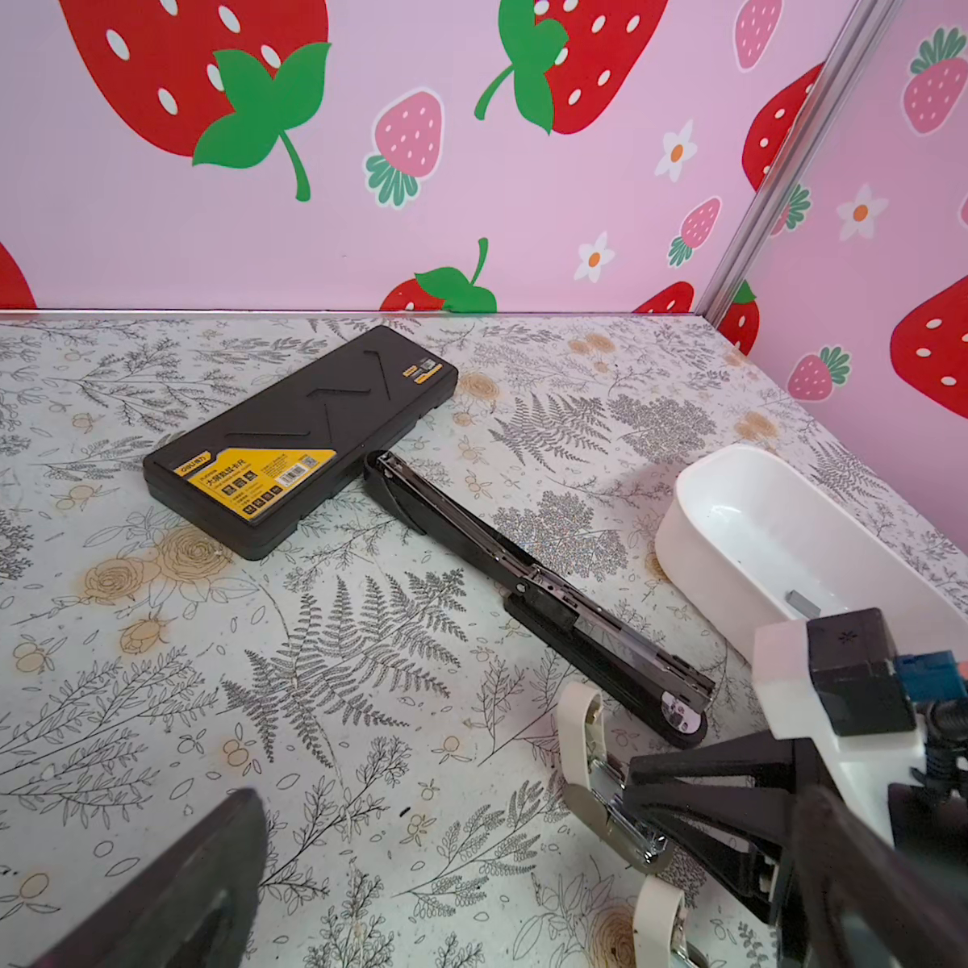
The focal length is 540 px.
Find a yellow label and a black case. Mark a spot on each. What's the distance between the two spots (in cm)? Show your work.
Yellow label: at (247, 478), depth: about 34.5 cm
Black case: at (349, 405), depth: about 42.1 cm
Offset in the image plane: about 6.9 cm
Depth offset = 42.1 - 34.5 = 7.6 cm
Total distance = sqrt(offset in the image plane^2 + depth offset^2) = sqrt(6.9^2 + 7.6^2) = 10.3 cm
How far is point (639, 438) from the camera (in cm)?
56.9
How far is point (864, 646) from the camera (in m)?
0.184
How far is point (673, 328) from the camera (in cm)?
78.9
